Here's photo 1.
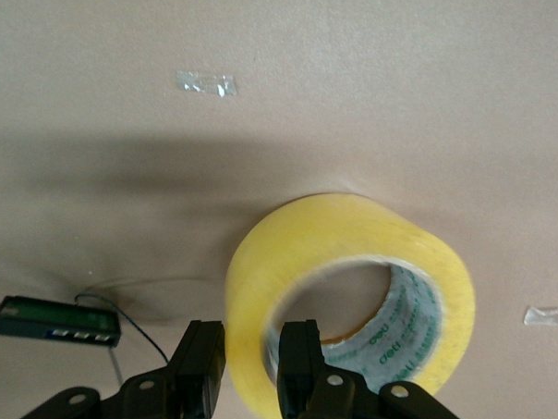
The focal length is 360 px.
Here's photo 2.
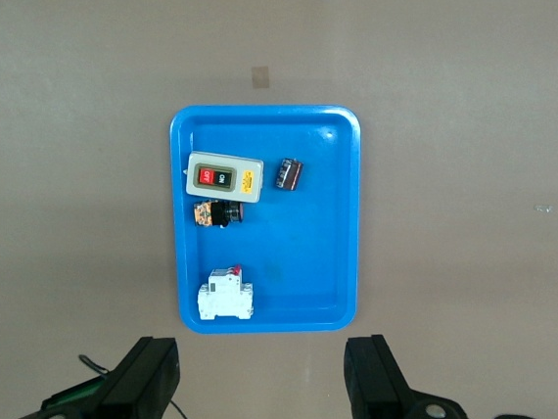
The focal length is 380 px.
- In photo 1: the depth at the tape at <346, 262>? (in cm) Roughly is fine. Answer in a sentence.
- I'd estimate 15 centimetres.
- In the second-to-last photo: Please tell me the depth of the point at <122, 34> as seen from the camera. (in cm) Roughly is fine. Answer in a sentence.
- I'd say 16 centimetres.
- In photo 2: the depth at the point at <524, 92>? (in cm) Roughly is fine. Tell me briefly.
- Roughly 55 centimetres from the viewpoint.
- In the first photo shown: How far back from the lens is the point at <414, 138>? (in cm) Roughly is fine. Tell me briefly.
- Somewhere near 19 centimetres.
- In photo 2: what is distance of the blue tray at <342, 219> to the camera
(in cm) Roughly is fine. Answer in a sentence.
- It's 56 centimetres away.
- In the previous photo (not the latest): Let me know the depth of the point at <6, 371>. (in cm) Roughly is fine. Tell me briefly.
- 21 centimetres, roughly.
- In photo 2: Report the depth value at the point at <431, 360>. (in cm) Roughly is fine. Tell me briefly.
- Looks like 62 centimetres.
